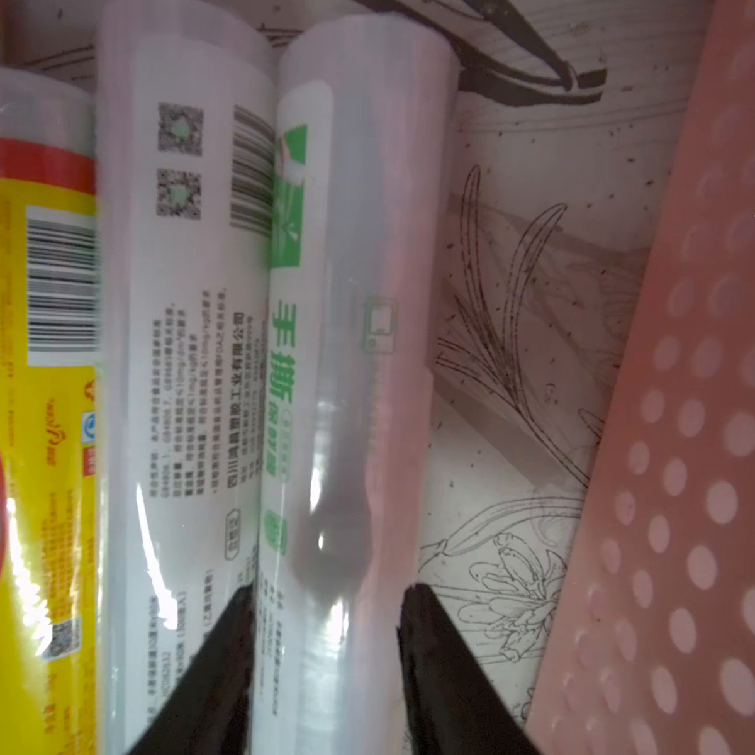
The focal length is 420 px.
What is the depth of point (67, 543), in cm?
12.4
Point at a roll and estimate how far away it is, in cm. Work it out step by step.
Pixel: (185, 106)
Edges: (101, 375), (262, 376)
Apparent size = √((262 − 101)² + (376 − 375)²) = 161 px
Real size ≈ 4.1 cm
Distance from the camera = focal length × real size ÷ apparent size = 420 × 4.1 ÷ 161 = 10.7 cm
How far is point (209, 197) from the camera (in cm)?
10.2
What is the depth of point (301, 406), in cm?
10.6
